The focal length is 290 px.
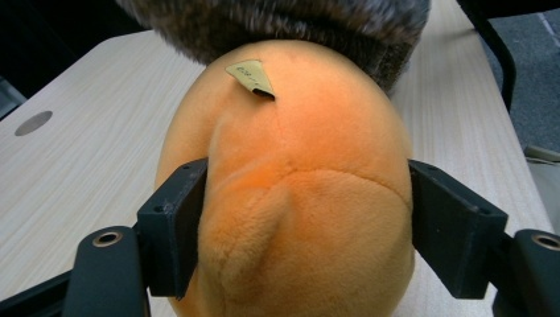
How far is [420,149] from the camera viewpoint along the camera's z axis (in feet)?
0.616

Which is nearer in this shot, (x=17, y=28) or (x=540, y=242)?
(x=540, y=242)

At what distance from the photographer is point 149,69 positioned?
393 millimetres

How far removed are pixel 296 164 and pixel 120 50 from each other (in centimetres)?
52.2

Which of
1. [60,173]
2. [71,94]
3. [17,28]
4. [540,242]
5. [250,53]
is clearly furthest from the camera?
[17,28]

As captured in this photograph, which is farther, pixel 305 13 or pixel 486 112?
pixel 486 112

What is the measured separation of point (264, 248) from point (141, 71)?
40.4cm

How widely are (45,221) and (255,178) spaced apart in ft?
0.846

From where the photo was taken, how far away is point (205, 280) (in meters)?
0.067

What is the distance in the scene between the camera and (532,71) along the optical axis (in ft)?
3.625

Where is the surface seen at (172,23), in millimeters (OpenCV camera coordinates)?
(-39, -49, 103)

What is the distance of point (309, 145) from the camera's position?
7.0 cm

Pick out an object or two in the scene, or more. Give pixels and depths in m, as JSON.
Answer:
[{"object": "small tag", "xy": [252, 75], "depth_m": 0.080}]

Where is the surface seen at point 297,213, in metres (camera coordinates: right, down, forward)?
(0.004, 0.013, 0.065)

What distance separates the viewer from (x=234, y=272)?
62 millimetres

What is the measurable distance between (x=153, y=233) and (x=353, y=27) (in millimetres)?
99

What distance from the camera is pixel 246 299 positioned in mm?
65

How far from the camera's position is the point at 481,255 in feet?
0.219
